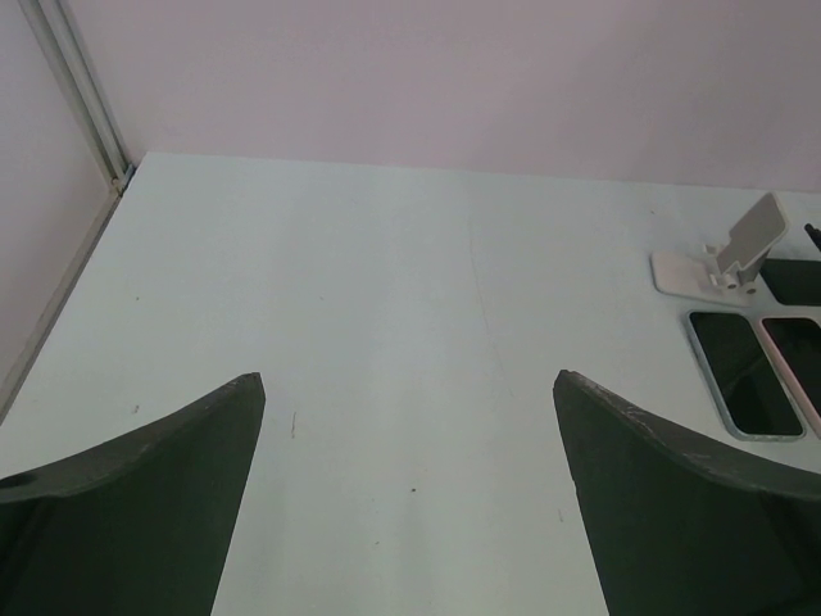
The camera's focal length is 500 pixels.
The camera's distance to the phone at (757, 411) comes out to 48.5 cm.
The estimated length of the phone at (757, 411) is 14.8 cm.
